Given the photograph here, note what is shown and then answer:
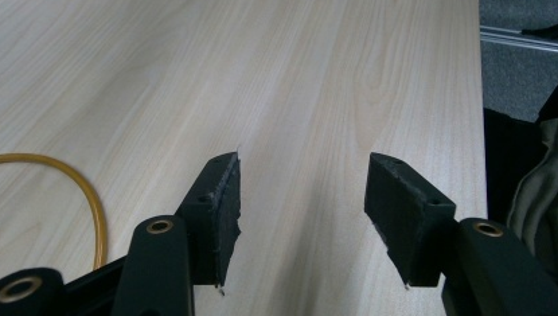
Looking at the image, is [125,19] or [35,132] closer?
[35,132]

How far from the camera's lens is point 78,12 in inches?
10.36

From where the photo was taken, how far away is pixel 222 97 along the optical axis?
20.5cm

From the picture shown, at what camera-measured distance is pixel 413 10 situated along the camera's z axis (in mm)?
242

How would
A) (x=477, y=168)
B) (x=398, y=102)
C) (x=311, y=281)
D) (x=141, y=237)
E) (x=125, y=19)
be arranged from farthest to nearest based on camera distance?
(x=125, y=19) > (x=398, y=102) > (x=477, y=168) > (x=311, y=281) > (x=141, y=237)

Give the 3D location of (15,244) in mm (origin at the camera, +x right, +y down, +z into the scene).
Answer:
(-146, 48, 160)

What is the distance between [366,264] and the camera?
0.483ft

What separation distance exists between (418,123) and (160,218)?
0.171m

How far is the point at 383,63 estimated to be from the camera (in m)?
0.214

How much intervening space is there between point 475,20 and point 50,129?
33.0 centimetres

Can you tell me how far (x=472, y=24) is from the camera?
232mm

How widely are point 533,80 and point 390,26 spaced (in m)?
1.207

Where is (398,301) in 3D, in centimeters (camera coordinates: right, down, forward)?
(5.7, 6.9, 13.8)

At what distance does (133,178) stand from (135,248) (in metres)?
0.130

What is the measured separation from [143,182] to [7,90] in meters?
0.146

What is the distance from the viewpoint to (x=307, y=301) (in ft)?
0.460

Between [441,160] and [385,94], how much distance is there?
57 millimetres

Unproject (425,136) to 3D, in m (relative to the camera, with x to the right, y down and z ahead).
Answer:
(0.092, -0.014, 0.183)

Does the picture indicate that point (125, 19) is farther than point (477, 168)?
Yes

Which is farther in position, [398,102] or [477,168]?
[398,102]

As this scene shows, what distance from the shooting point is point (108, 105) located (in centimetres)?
20.7

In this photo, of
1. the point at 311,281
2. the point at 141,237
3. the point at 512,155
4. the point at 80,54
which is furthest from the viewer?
the point at 512,155

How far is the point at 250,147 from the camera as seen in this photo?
18.4 centimetres
